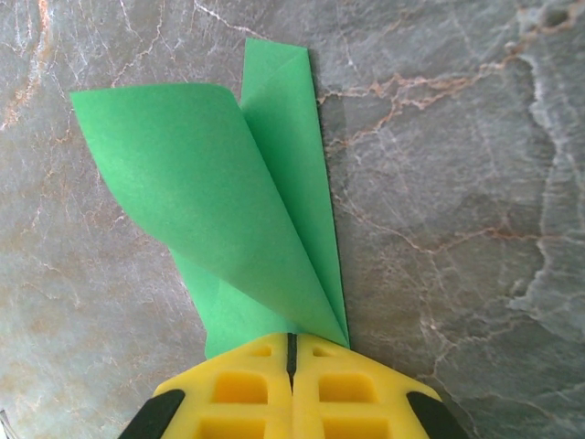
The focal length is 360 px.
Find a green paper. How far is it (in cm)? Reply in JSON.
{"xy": [236, 201], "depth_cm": 6.5}
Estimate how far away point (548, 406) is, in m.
0.060
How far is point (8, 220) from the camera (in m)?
0.233
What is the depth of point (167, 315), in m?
0.133
